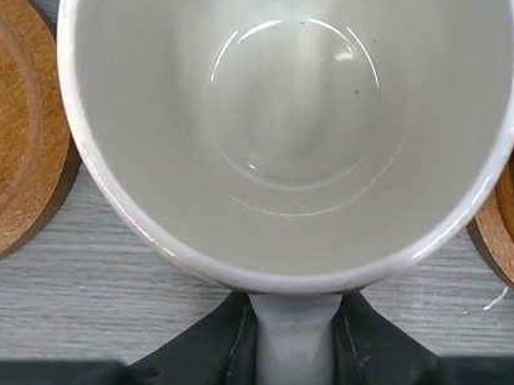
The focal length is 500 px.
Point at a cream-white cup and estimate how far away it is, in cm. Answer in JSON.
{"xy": [298, 85], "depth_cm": 15.8}
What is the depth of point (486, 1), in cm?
9.2
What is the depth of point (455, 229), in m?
0.090
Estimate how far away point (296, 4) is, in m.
0.147
